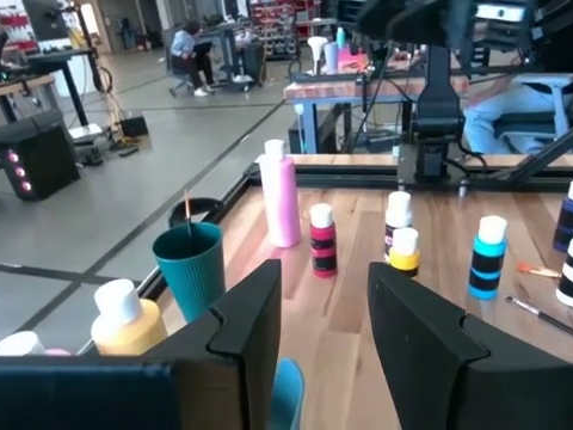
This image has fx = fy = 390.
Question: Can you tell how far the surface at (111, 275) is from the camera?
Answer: 2.163 m

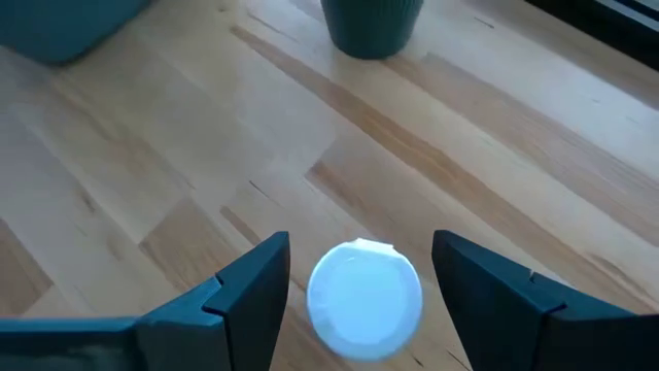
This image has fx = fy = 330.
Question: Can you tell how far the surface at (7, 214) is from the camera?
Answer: 0.194 m

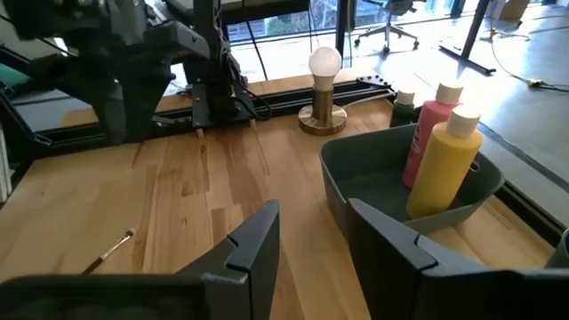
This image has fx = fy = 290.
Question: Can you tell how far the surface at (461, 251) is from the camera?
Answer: 0.353 m

